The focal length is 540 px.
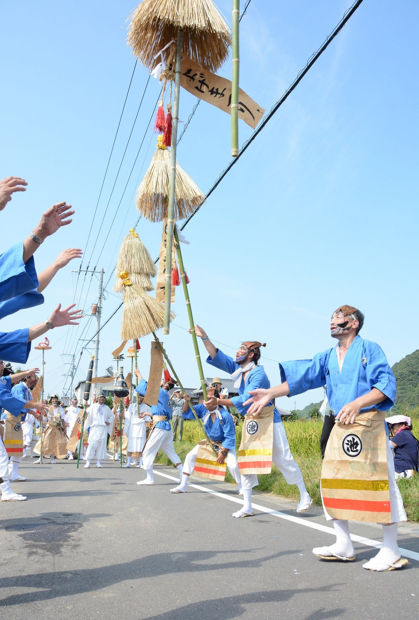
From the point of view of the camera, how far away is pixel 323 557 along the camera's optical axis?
4.00 metres

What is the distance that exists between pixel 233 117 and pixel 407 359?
5294cm

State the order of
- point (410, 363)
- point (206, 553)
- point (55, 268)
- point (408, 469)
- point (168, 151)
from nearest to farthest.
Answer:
point (55, 268) < point (206, 553) < point (168, 151) < point (408, 469) < point (410, 363)

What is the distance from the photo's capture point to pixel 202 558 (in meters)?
4.05

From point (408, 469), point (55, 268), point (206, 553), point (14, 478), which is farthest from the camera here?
point (14, 478)

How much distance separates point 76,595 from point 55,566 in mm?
740

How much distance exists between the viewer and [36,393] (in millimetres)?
13547

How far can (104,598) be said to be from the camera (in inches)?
123

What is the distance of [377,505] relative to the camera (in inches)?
148

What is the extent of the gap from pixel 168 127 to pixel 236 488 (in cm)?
627

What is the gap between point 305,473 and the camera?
25.5 feet

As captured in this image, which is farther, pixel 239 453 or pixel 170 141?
pixel 239 453

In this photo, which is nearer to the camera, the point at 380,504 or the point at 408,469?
the point at 380,504

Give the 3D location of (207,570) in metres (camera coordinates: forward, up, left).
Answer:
(3.73, -1.81, 0.01)

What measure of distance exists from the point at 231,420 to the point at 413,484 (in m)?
2.69

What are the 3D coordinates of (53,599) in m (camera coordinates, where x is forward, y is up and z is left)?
(3.11, -1.68, 0.90)

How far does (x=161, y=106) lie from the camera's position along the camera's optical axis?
15.2 feet

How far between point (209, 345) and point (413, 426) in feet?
22.5

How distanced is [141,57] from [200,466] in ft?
18.6

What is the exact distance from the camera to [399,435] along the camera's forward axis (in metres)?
7.19

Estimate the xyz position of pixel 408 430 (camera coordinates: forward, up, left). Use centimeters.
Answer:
(748, -167, -278)

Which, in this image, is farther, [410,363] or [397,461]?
[410,363]

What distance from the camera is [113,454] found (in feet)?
67.3
